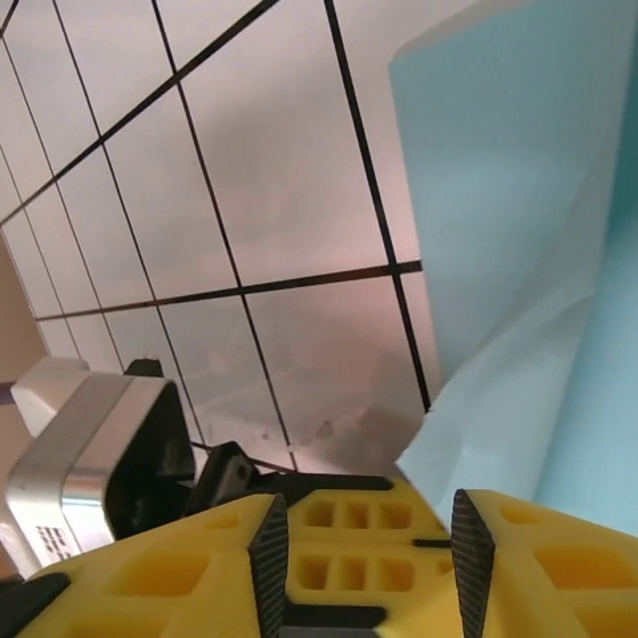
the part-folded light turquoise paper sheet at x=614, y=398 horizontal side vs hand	right
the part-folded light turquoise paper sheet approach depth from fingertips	0.052 metres
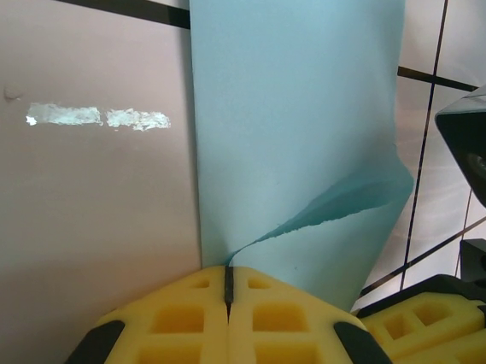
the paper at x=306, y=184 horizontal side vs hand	right
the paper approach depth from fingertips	0.028 metres
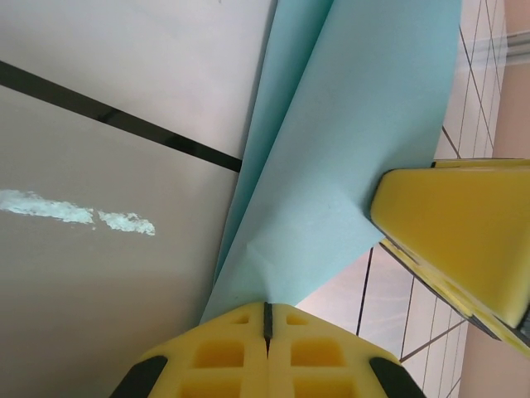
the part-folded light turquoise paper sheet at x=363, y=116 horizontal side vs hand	right
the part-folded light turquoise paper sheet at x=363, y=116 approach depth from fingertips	0.026 metres
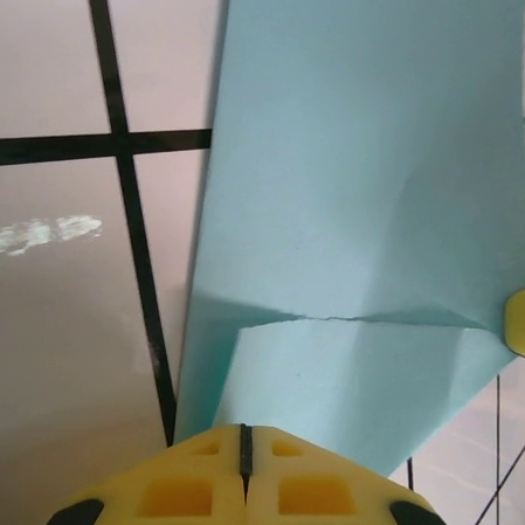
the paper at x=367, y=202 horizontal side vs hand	right
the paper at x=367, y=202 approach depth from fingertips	0.065 metres
